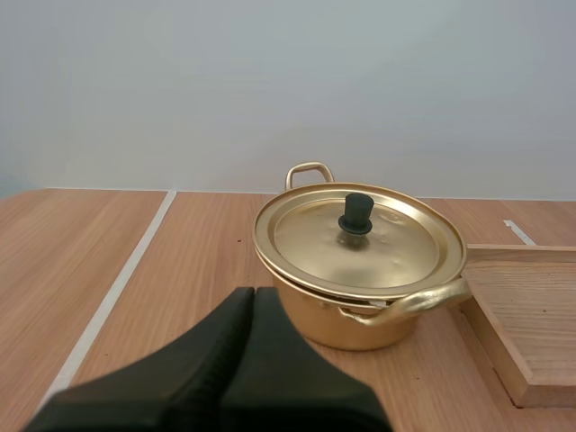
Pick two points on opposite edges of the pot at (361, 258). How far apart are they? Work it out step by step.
Real span ≈ 18.8 cm
Edge pixels: (305, 163), (410, 332)
Span in pixels = √((410 - 305)² + (332 - 163)²) = 199 px
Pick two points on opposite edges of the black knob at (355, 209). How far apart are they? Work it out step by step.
Real span ≈ 3.3 cm
Edge pixels: (355, 234), (356, 193)
Span in pixels = √((356 - 355)² + (234 - 193)²) = 41 px
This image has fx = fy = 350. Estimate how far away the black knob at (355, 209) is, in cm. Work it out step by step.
Distance from the camera = focal length × real span / span in pixels = 350 × 3.3 / 41 = 28.2 cm
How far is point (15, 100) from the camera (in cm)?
42.0
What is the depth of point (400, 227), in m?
0.30
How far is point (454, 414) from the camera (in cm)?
23.0
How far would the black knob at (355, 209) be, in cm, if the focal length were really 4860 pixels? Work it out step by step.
Distance from the camera = focal length × real span / span in pixels = 4860 × 3.3 / 41 = 391.2 cm
